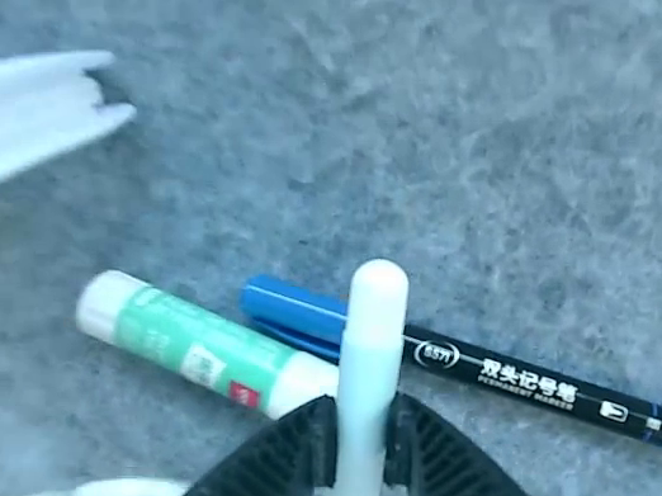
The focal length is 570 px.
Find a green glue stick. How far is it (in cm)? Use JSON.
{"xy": [195, 348], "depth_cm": 15.0}
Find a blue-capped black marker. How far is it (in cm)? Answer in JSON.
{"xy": [520, 382], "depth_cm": 14.3}
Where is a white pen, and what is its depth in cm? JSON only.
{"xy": [364, 369], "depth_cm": 12.0}
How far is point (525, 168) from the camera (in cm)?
14.7
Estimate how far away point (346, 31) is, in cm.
15.2
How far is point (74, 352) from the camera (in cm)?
17.6
